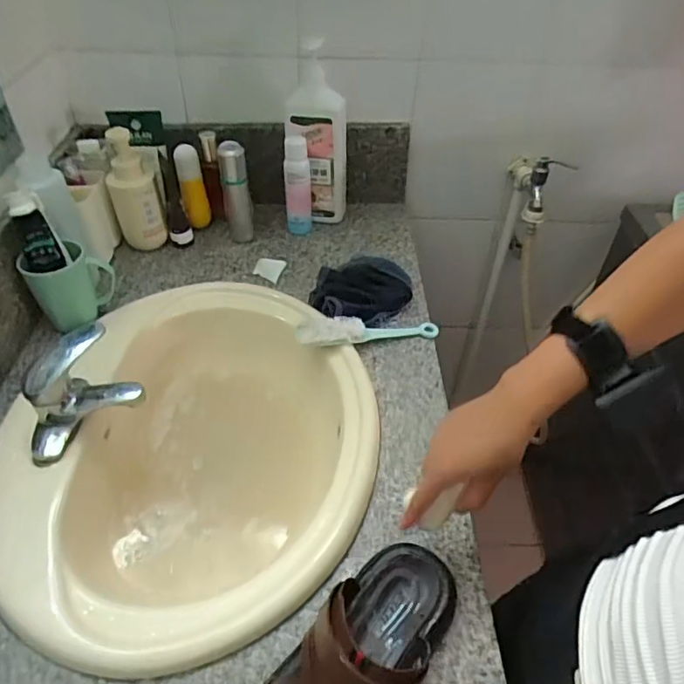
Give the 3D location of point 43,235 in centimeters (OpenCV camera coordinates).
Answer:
(-39.6, -14.1, 71.3)

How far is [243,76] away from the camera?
2.831 feet

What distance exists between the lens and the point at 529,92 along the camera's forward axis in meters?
0.94

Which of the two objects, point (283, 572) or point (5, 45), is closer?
point (283, 572)

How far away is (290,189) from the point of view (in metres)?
0.92

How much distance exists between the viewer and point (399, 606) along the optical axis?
489mm

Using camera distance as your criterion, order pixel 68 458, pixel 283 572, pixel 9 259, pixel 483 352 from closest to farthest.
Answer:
1. pixel 283 572
2. pixel 68 458
3. pixel 9 259
4. pixel 483 352

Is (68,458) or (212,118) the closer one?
(68,458)

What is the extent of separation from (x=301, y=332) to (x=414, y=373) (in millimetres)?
164

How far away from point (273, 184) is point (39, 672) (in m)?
0.81

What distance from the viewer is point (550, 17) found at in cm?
102.0

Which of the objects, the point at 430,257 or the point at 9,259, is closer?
the point at 9,259

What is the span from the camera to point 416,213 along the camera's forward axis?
3.489ft

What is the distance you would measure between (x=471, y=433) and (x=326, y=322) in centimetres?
32.8

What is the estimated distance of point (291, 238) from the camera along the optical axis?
95.4cm

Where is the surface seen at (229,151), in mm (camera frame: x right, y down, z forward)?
(-172, -292, 827)

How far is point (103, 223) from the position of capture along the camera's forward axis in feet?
2.84

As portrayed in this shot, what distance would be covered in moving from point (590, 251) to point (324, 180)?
0.59m

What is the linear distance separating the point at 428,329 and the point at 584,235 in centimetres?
52.6

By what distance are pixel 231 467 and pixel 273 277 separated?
0.32m

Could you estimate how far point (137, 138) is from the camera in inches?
34.75

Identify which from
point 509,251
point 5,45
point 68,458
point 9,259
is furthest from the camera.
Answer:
point 509,251

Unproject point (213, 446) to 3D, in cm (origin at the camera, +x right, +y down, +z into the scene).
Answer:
(-17.5, 14.2, 73.4)
